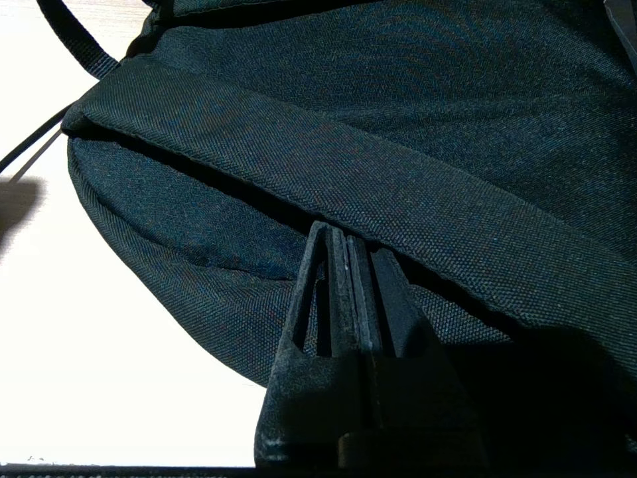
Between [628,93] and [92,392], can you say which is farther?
[92,392]

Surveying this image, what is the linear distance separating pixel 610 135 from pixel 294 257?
11.2 cm

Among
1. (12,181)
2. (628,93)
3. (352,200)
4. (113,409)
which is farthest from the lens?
(12,181)

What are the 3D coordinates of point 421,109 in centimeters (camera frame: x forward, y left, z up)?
(15.9, -3.8, 4.8)

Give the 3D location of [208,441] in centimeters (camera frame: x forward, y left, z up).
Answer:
(19.4, 5.0, -9.2)

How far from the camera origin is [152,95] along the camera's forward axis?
5.69 inches

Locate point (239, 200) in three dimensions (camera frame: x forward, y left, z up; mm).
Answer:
(142, 26, 13)

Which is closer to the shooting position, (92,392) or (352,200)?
(352,200)

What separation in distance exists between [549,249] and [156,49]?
174 mm

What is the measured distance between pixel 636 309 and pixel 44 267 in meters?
0.268

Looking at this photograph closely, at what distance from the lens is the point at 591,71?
0.509 ft

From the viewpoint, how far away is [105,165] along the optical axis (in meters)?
0.151

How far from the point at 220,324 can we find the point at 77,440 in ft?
0.419

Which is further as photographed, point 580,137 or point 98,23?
point 98,23

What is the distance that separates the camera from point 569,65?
157 mm

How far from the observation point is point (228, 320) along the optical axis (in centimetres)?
12.4

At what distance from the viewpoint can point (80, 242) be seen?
24.7 centimetres

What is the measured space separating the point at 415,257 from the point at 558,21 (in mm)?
127

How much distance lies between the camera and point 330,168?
0.118 meters

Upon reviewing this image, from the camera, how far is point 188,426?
197 mm

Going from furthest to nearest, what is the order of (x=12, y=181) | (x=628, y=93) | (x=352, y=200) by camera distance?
(x=12, y=181) → (x=628, y=93) → (x=352, y=200)

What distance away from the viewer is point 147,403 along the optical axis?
0.202m

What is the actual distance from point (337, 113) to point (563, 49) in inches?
3.40
